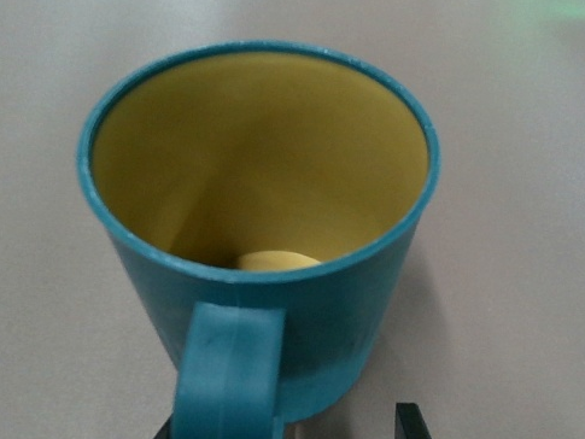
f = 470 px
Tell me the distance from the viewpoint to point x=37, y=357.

From the lens, point x=37, y=357 is about 17.2 centimetres away.

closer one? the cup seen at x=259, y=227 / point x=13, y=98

When the cup seen at x=259, y=227 and point x=13, y=98 are compared by distance to the camera, the closer is the cup seen at x=259, y=227.

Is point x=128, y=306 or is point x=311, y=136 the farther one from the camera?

Comparing point x=311, y=136 and point x=128, y=306, the more distant object is point x=128, y=306.

